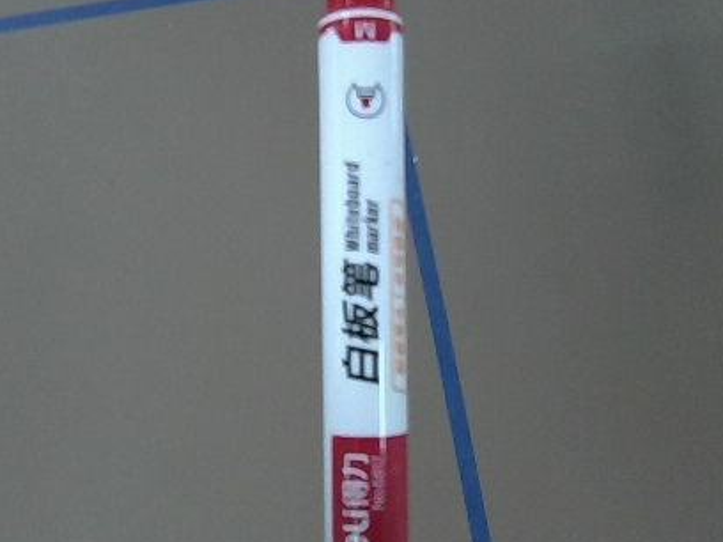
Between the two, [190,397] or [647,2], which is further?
[647,2]

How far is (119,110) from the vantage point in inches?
18.54

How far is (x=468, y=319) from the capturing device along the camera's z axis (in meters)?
0.465

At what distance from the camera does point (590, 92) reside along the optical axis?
49.3 centimetres

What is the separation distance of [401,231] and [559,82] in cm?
37.2

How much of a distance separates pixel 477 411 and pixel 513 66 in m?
0.203

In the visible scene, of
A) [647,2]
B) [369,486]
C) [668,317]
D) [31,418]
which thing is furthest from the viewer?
[647,2]

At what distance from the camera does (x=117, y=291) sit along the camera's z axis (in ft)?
1.488

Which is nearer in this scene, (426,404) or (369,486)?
(369,486)

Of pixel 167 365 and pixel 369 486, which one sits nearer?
pixel 369 486

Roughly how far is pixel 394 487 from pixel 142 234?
1.127ft

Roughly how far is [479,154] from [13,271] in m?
0.274

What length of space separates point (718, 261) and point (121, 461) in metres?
0.352

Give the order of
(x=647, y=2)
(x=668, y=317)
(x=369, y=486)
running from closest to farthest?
(x=369, y=486)
(x=668, y=317)
(x=647, y=2)

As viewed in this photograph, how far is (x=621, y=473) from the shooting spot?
1.502ft

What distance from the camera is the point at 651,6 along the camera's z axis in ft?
1.656

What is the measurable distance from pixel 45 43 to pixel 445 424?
12.59 inches

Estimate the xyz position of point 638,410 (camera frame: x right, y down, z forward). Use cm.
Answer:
(15.2, 7.7, 46.4)

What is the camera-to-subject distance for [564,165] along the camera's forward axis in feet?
1.588

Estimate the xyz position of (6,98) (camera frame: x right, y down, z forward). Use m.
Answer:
(-0.207, -0.101, 0.468)

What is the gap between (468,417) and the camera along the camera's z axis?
456 mm

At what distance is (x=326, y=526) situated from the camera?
150 mm

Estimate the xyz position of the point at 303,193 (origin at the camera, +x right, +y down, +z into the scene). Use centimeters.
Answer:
(-3.3, -4.4, 47.0)
